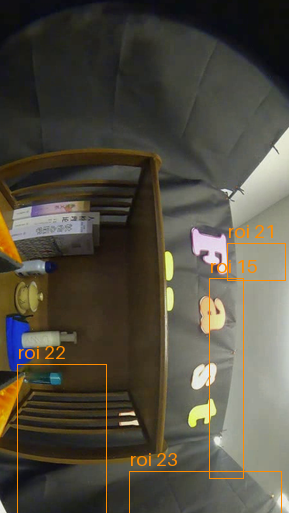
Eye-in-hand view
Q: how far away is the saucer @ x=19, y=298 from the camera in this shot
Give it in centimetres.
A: about 44.8 cm
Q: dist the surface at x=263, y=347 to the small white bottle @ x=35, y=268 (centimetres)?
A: about 292.6 cm
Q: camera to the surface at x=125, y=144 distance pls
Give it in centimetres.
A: about 99.2 cm
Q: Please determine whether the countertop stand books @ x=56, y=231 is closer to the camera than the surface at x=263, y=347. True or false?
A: true
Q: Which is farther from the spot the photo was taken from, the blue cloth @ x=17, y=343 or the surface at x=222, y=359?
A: the surface at x=222, y=359
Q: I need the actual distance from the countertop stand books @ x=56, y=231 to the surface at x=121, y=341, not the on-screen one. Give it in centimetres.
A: about 38.9 cm
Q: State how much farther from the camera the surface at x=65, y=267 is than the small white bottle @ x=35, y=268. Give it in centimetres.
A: about 14.4 cm
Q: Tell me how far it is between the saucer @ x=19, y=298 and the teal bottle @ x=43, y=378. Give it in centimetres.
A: about 22.9 cm
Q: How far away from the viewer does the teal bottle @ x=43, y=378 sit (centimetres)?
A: about 42.6 cm
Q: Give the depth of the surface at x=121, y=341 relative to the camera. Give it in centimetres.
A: about 60.5 cm
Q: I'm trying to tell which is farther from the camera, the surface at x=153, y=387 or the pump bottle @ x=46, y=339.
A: the pump bottle @ x=46, y=339
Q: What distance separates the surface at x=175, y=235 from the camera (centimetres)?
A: about 133.8 cm
